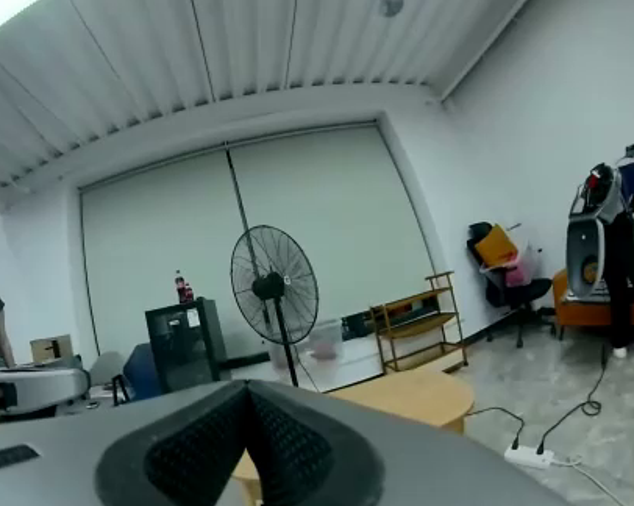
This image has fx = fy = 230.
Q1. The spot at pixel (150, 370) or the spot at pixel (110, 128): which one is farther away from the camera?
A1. the spot at pixel (110, 128)

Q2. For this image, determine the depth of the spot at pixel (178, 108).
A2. about 1.81 m

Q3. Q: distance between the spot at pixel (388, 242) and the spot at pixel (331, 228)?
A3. about 0.57 m

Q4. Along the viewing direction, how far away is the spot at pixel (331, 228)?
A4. about 2.24 m

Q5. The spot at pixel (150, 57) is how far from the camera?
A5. about 1.20 m

